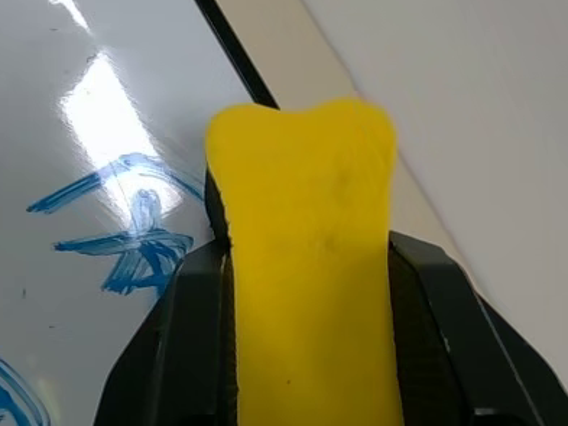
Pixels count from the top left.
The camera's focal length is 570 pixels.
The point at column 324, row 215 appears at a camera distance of 0.09 m.
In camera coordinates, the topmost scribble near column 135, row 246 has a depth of 0.12 m.
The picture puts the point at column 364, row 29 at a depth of 0.15 m.
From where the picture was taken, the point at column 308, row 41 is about 0.14 m away.
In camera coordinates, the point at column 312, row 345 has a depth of 0.08 m.
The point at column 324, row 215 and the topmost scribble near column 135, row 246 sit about 0.05 m from each other.
